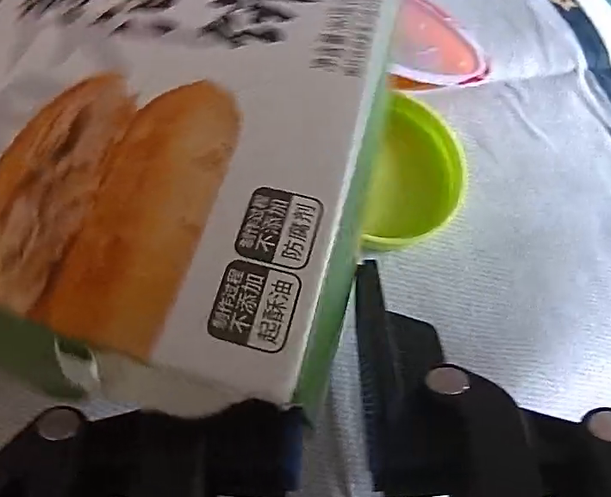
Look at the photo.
i need the depth for the surface at <309, 481>
[inches]
approx. 5.6 inches

depth of the surface at <395, 439>
[inches]
approx. 3.0 inches

In terms of depth, which comes first from the camera: the surface at <590, 229> or the surface at <403, 336>?
the surface at <403, 336>

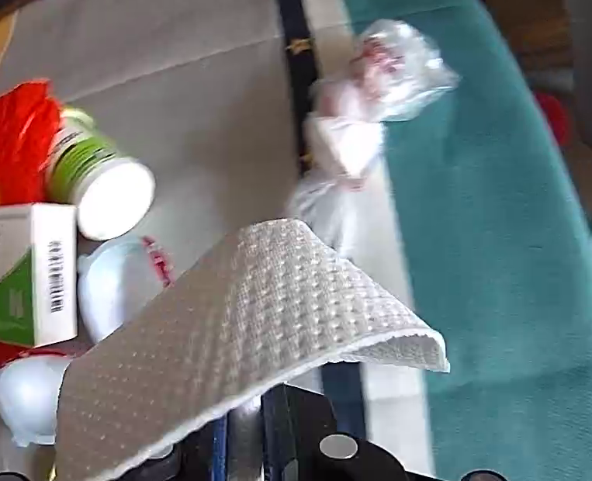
i need the depth for the surface at <264, 306>
[inches]
approx. 3.6 inches

depth of the surface at <168, 233>
[inches]
approx. 10.5 inches

In terms of depth, which comes first from the camera: the surface at <130, 463> or the surface at <264, 8>?
the surface at <130, 463>

